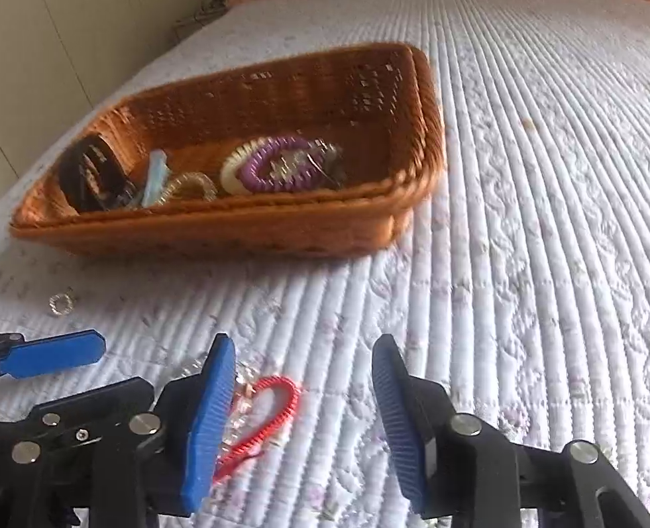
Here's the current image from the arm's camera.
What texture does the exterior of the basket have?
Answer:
A woven, wicker-like texture
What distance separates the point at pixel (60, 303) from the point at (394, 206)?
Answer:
Approximately 24.1 cm
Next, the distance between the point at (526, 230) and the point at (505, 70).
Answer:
Approximately 25.1 cm
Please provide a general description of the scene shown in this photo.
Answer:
A brown woven basket holding several small items, including a purple coil and a black item, rests on a pale quilted cover. A red looped item and a small ring-shaped item lie outside the basket. Black gripper parts with blue pads are visible in the lower part of the view.
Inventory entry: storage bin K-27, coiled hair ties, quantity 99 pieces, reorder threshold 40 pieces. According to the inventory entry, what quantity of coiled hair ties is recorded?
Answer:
The recorded quantity of coiled hair ties is 99 pieces.
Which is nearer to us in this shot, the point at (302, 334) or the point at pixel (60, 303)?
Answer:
The point at (302, 334)
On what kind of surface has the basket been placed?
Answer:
The basket has been placed on a pale quilted fabric cover.
